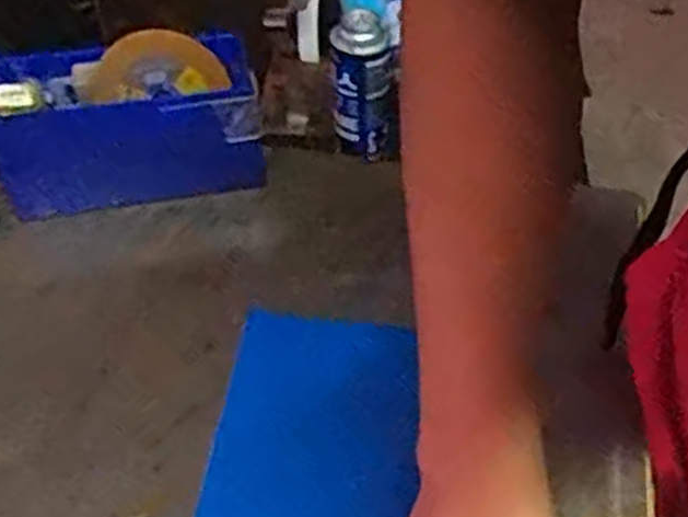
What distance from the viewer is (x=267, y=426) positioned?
1.862ft

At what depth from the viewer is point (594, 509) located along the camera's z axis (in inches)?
20.46

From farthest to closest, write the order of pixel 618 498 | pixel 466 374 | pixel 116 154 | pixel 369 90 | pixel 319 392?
pixel 369 90, pixel 116 154, pixel 319 392, pixel 618 498, pixel 466 374

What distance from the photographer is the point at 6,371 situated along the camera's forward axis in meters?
0.61

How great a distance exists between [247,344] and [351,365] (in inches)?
3.04

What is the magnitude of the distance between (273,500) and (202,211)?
0.28 m

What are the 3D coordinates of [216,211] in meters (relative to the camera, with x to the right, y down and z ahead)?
(-0.107, -0.037, 0.720)

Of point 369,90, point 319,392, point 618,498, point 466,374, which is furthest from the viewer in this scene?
point 369,90

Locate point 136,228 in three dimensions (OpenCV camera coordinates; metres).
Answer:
(-0.170, -0.023, 0.706)

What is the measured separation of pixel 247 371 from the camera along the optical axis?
0.59m

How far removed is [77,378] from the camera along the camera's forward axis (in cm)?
60.9

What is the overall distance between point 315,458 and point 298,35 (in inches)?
25.39

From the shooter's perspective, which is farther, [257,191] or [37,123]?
[257,191]

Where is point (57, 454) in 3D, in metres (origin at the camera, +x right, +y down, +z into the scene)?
(-0.191, 0.132, 0.561)

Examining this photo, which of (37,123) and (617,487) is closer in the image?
(617,487)

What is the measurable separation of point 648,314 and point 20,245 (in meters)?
0.48

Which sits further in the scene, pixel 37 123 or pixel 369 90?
pixel 369 90

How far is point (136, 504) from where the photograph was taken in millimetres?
536

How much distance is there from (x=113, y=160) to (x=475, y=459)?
41.6cm

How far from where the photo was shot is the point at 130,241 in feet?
2.29

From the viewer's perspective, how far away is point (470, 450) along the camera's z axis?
0.37m

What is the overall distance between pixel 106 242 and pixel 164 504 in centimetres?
24.7

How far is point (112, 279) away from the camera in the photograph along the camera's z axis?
672 mm
